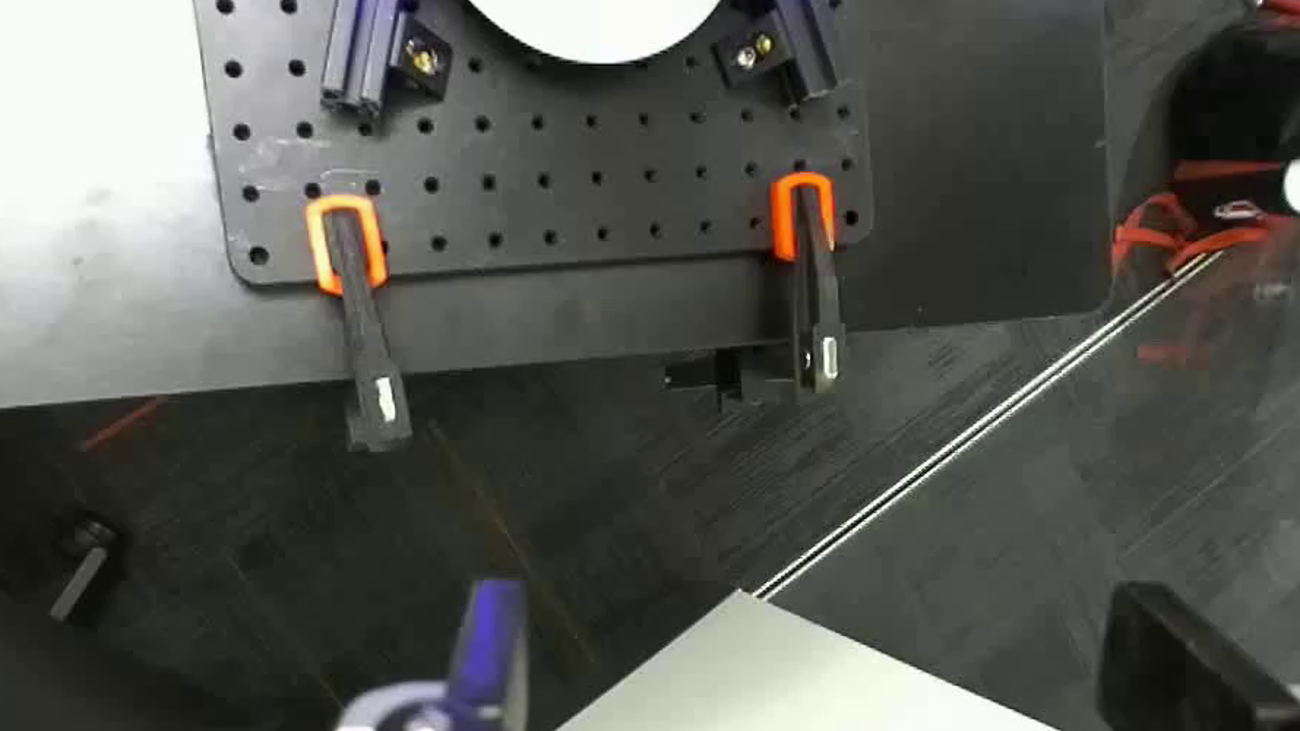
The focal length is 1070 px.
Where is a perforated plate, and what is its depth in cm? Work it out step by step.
Pixel: (572, 164)
Edge pixels: (212, 129), (860, 87)
Apparent size = √((860 − 212)² + (129 − 87)²) = 649 px
Physical size ≈ 30.0 cm
Distance = focal length × physical size ÷ apparent size = 1070 × 30.0 ÷ 649 = 49.5 cm
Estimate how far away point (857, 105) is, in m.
0.522
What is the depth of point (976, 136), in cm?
55.7
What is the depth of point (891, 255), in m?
0.549
